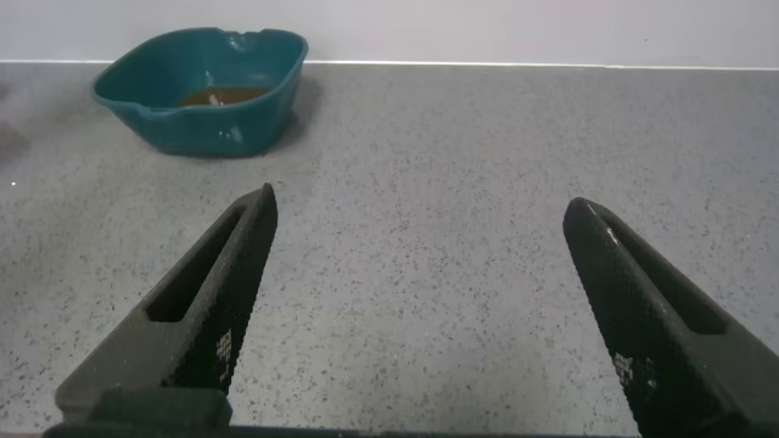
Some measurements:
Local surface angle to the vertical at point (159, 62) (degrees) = 13°
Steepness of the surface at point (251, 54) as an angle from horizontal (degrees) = 74°
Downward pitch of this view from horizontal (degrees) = 44°
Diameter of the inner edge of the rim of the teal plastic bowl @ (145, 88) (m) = 0.213 meters
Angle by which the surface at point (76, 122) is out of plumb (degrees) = 90°
